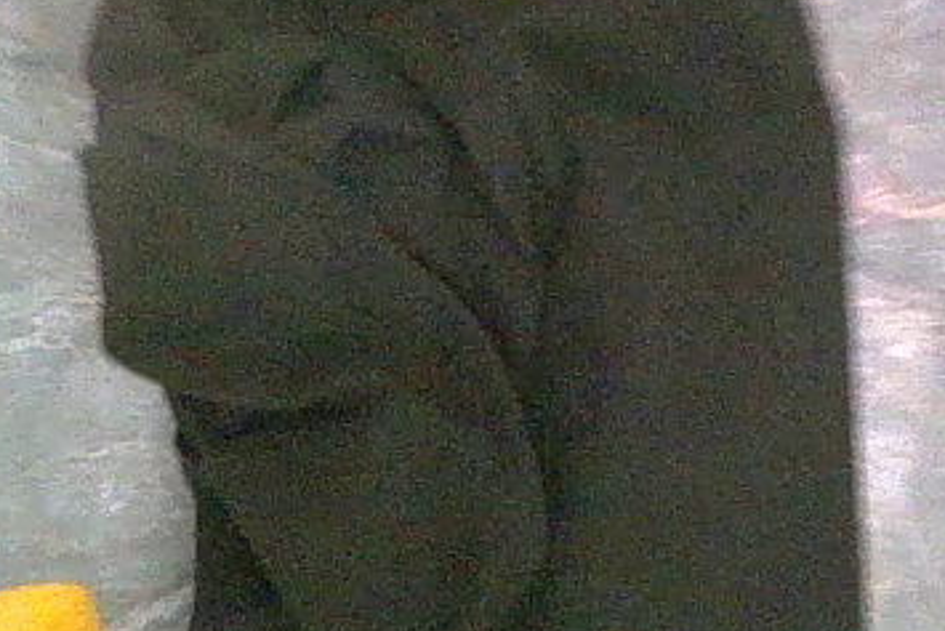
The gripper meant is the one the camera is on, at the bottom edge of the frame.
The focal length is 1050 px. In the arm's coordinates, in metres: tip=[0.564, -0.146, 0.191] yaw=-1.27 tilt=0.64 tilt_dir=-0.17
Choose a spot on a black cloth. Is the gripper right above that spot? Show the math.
Black cloth: at (475, 259)
Spot straight below the gripper: (410, 456)
Offset right in the image: about 0.016 m
Offset up in the image: about 0.042 m
Image right, in the arm's axes = (cos(yaw), sin(yaw)) = (cos(-1.27), sin(-1.27)) = (0.296, -0.955)
Image up, in the arm's axes = (-sin(yaw), cos(yaw)) = (0.955, 0.296)
Move = offset right * image right + offset up * image up = 0.016 * (0.296, -0.955) + 0.042 * (0.955, 0.296) = (0.045, -0.003) m
New position = tip + move = (0.564, -0.146) + (0.045, -0.003) = (0.609, -0.149) m
Length of the move = sqrt(0.045^2 + (-0.003)^2) = 0.045 m
Lined up (within 0.02 m)? 0.045 >= 0.02, so no
